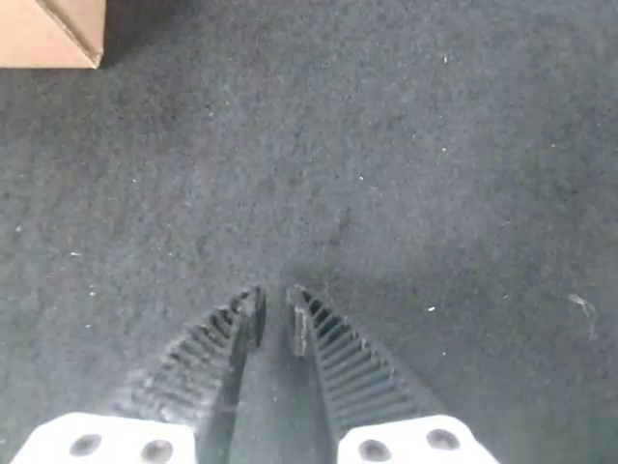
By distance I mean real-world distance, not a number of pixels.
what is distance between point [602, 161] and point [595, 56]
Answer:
about 1.7 in
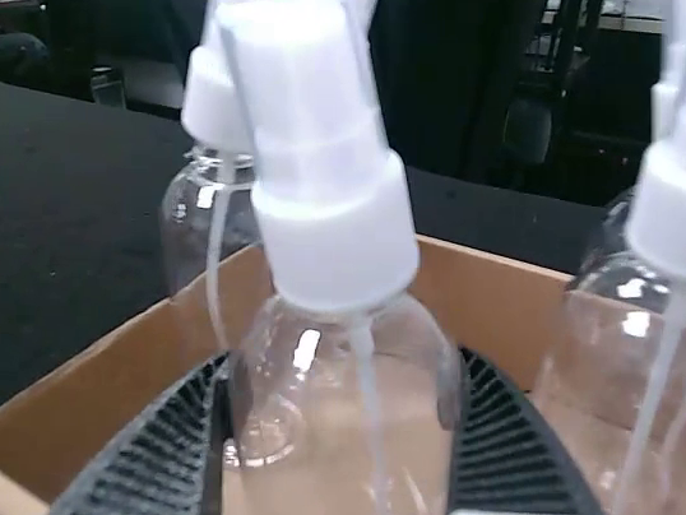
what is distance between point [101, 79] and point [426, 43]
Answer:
about 70.1 in
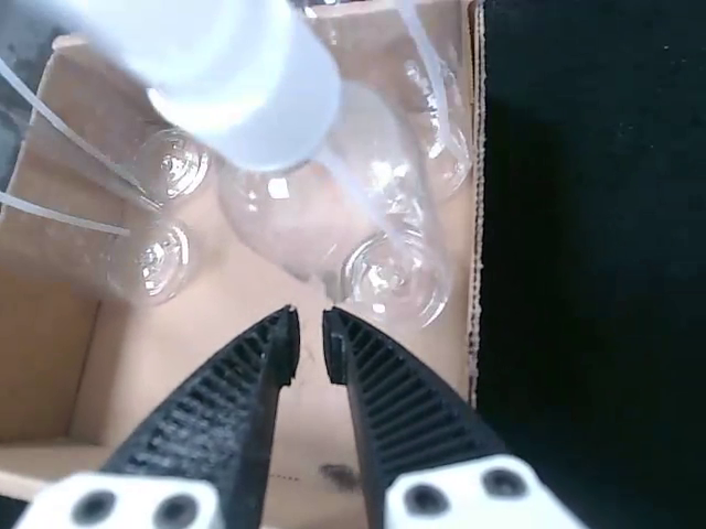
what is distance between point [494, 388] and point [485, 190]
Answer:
about 2.6 in
